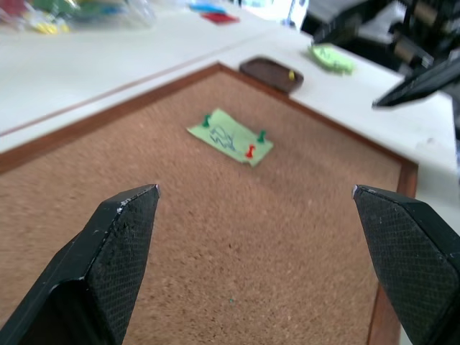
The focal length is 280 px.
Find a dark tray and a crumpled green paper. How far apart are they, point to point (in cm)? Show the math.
Dark tray: pixel (261, 72), depth ≈ 43.1 cm
Crumpled green paper: pixel (332, 57), depth ≈ 56.5 cm
Offset in the image plane ≈ 17.7 cm
Depth offset = 56.5 − 43.1 = 13.4 cm
Distance = √(offset in the image plane² + depth offset²) = √(17.7² + 13.4²) = 22.2 cm
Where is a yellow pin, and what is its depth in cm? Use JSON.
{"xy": [290, 74], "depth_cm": 44.7}
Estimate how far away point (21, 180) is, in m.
0.194
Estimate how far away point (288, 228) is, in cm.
22.1
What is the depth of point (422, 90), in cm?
21.6
